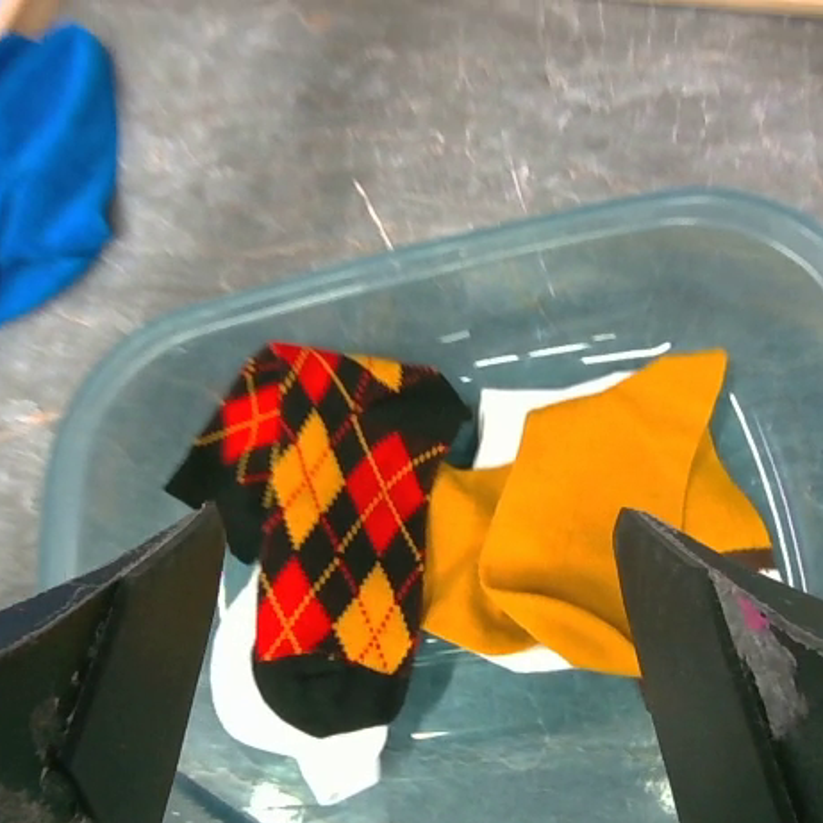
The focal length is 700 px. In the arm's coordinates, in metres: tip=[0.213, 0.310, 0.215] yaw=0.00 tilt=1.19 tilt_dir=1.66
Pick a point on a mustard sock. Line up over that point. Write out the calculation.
Mustard sock: pixel (591, 518)
Where the gripper would land: (500, 589)
Error right in the picture ≈ 0.039 m
Error up in the picture ≈ 0.030 m
Picture right, in the arm's axes = (cos(yaw), sin(yaw)) = (cos(0.00), sin(0.00)) = (1.000, 0.000)
Picture up, in the arm's axes = (-sin(yaw), cos(yaw)) = (0.000, 1.000)
Move = error right × picture right + error up × picture up = 0.039 × (1.000, 0.000) + 0.030 × (0.000, 1.000) = (0.039, 0.030) m
Target = tip + move = (0.213, 0.310) + (0.039, 0.030) = (0.252, 0.340) m
Length of the move = √(0.039² + 0.030²) = 0.049 m
Lined up already (within 0.02 m)? 0.049 ≥ 0.02, so no
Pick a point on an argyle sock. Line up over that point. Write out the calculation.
Argyle sock: pixel (327, 518)
Where the gripper would land: (500, 589)
Error right in the picture ≈ -0.077 m
Error up in the picture ≈ 0.033 m
Picture right, in the arm's axes = (cos(yaw), sin(yaw)) = (cos(0.00), sin(0.00)) = (1.000, 0.000)
Picture up, in the arm's axes = (-sin(yaw), cos(yaw)) = (0.000, 1.000)
Move = error right × picture right + error up × picture up = -0.077 × (1.000, 0.000) + 0.033 × (0.000, 1.000) = (-0.077, 0.033) m
Target = tip + move = (0.213, 0.310) + (-0.077, 0.033) = (0.136, 0.343) m
Length of the move = √((-0.077)² + 0.033²) = 0.084 m
Lined up already (within 0.02 m)? 0.084 ≥ 0.02, so no
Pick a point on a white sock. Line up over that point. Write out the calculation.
White sock: pixel (304, 759)
Where the gripper would land: (500, 589)
Error right in the picture ≈ -0.093 m
Error up in the picture ≈ -0.070 m
Picture right, in the arm's axes = (cos(yaw), sin(yaw)) = (cos(0.00), sin(0.00)) = (1.000, 0.000)
Picture up, in the arm's axes = (-sin(yaw), cos(yaw)) = (0.000, 1.000)
Move = error right × picture right + error up × picture up = -0.093 × (1.000, 0.000) + (-0.070) × (0.000, 1.000) = (-0.093, -0.070) m
Target = tip + move = (0.213, 0.310) + (-0.093, -0.070) = (0.120, 0.240) m
Length of the move = √((-0.093)² + (-0.070)²) = 0.116 m
Lined up already (within 0.02 m)? 0.116 ≥ 0.02, so no
